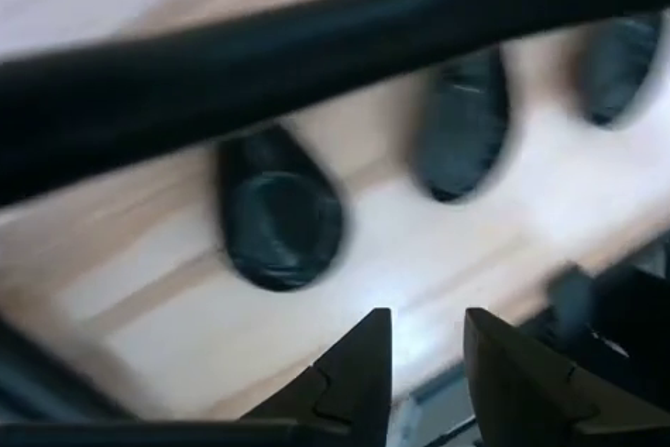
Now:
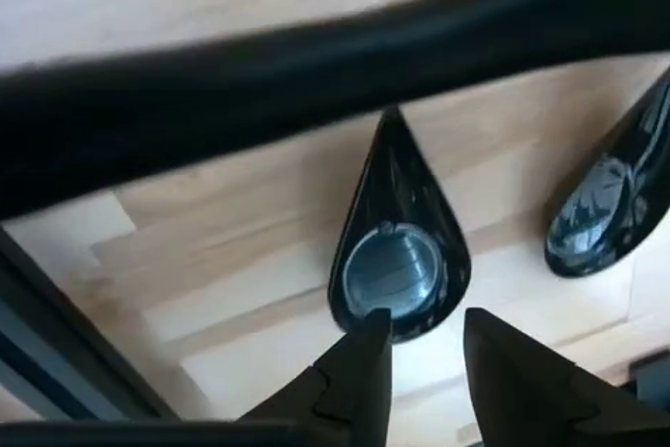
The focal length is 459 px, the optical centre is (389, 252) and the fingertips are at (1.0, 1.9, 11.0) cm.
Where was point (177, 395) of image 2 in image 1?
[109, 377]
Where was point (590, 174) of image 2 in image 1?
[441, 100]
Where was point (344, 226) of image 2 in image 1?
[219, 185]
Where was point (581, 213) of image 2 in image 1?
[446, 140]
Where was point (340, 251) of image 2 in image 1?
[224, 209]
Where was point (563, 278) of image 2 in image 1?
[451, 205]
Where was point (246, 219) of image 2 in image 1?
[128, 191]
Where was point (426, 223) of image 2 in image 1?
[299, 168]
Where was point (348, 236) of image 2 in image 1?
[227, 193]
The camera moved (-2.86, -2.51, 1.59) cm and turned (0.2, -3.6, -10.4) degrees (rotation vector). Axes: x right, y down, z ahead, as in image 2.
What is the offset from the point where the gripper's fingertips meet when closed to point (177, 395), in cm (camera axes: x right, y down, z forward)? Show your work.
Same point in image 1: (109, 377)
Lens distortion: small
Corrected for the turn = (109, 377) rotated by (-0.2, 3.6, 10.4) degrees = (130, 326)
Parallax in y = 326 - 395 = -69 px
Pixels from centre = 326 - 252 = 74 px
Depth = (focal length × move down - pixels from centre × move ahead) / parallax = (459 × (-2.51) - 74 × 1.59) / (-69) = (-1152.09 - 117.66) / (-69) = -1269.75 / (-69) = 18.4 cm
Right of the camera = (x - centre x) × depth / focal length = (177 - 389) × 18.4 / 459 = -8.5 cm
Down from the camera = (y - centre y) × depth / focal length = (395 - 252) × 18.4 / 459 = 5.7 cm
Offset = (right, down, depth) - fingertips = (-8.5, 5.7, 18.4) - (1.0, 1.9, 11.0) = (-9.5, 3.8, 7.4) cm
Would the fingertips close on that exact spot? no
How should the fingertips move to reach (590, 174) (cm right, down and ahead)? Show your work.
Same point in image 1: (441, 100)
Lens distortion: small
Corrected for the turn = (441, 100) rotated by (-0.2, 3.6, 10.4) degrees = (497, 115)
Parallax in x = 497 - 590 = -93 px
Pixels from centre = 497 - 389 = 108 px
Depth = (focal length × move right - pixels from centre × move ahead) / parallax = (459 × (-2.86) - 108 × 1.59) / (-93) = (-1312.74 - 171.72) / (-93) = -1484.46 / (-93) = 16.0 cm
Right of the camera = (x - centre x) × depth / focal length = (590 - 389) × 16.0 / 459 = 7.0 cm
Down from the camera = (y - centre y) × depth / focal length = (174 - 252) × 16.0 / 459 = -2.7 cm
Offset = (right, down, depth) - fingertips = (7.0, -2.7, 16.0) - (1.0, 1.9, 11.0) = (6.0, -4.6, 5.0) cm
Would the fingertips close on that exact spot? no
